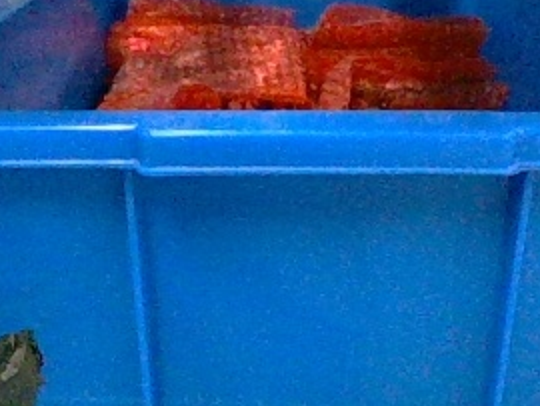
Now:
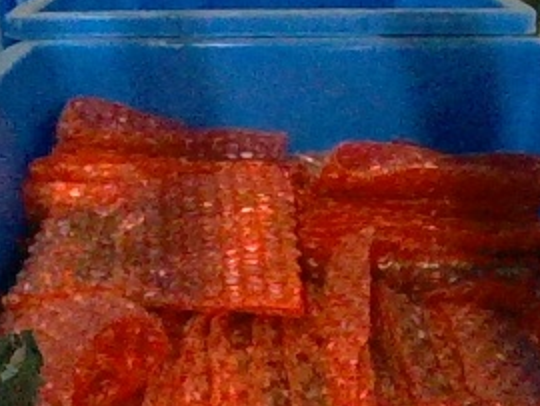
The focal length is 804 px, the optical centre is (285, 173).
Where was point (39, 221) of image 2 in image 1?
[118, 63]
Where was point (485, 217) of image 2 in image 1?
[433, 59]
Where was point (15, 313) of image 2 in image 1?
[113, 104]
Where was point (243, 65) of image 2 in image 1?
out of view
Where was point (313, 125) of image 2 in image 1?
[312, 11]
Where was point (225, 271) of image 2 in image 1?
[254, 78]
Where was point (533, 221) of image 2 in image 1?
[467, 62]
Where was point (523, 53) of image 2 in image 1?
out of view
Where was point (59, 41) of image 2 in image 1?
out of view
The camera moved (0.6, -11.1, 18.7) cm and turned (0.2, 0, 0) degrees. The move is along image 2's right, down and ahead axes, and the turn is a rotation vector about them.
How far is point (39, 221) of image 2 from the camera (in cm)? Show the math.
In image 1: (118, 63)
Lens distortion: small
Without the rotation = (118, 63) rotated by (-0.2, 0, 0) degrees = (118, 66)
Parallax in y = 66 - 221 = -155 px
Pixels from centre = 66 - 173 = -107 px
Depth = (focal length * move down - pixels from centre * move ahead) / parallax = (804 * (-11.1) - (-107) * 18.7) / (-155) = (-8924.4 - (-2000.9)) / (-155) = -6923.5 / (-155) = 44.7 cm
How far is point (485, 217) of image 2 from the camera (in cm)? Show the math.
In image 1: (433, 59)
Lens distortion: small
Without the rotation = (433, 59) rotated by (-0.2, 0, 0) degrees = (433, 62)
Parallax in y = 62 - 217 = -155 px
Pixels from centre = 62 - 173 = -111 px
Depth = (focal length * move down - pixels from centre * move ahead) / parallax = (804 * (-11.1) - (-111) * 18.7) / (-155) = (-8924.4 - (-2075.7)) / (-155) = -6848.7 / (-155) = 44.2 cm
